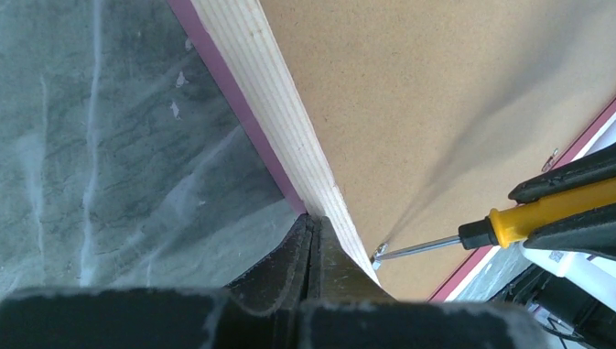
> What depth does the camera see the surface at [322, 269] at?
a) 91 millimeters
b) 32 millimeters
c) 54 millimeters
a) 91 millimeters
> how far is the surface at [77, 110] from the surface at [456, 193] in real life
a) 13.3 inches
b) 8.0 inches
b) 8.0 inches
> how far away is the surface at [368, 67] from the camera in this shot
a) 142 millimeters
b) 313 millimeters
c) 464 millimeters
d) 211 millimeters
a) 142 millimeters
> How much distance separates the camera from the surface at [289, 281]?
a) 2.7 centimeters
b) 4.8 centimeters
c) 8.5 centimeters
c) 8.5 centimeters
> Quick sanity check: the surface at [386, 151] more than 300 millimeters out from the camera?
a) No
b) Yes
a) No
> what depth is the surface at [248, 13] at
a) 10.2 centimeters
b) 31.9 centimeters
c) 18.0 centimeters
a) 10.2 centimeters
